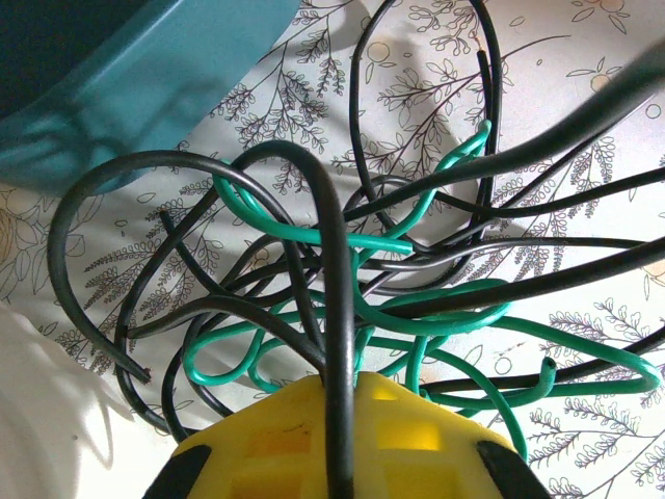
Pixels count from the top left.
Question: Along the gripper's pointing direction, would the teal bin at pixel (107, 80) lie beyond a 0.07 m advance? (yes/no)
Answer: no

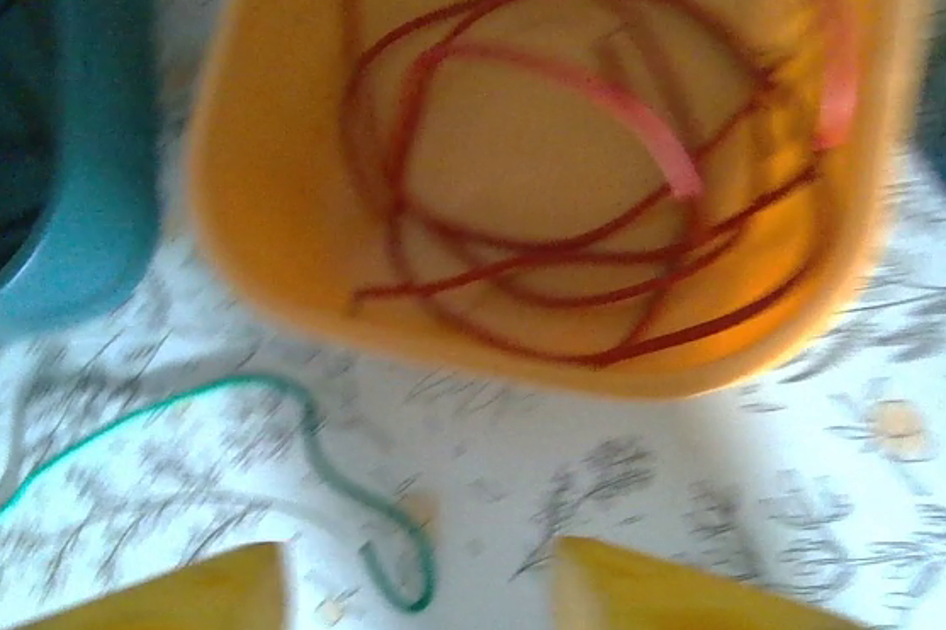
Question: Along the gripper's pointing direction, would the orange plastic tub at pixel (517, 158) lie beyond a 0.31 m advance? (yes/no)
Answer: no

